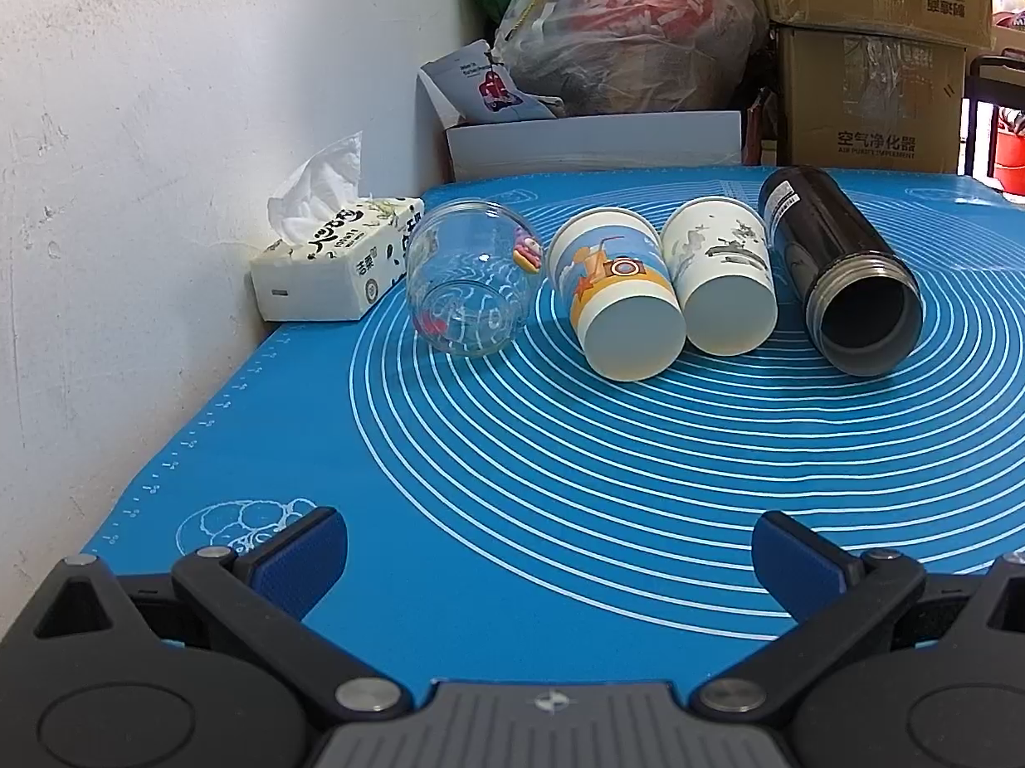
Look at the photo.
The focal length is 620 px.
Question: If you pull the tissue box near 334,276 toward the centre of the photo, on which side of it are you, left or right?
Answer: right

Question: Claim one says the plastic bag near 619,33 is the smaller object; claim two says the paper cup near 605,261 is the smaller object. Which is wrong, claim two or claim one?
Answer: claim one

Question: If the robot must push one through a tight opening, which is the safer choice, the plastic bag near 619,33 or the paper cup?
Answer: the paper cup

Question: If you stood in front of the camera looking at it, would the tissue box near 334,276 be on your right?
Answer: yes

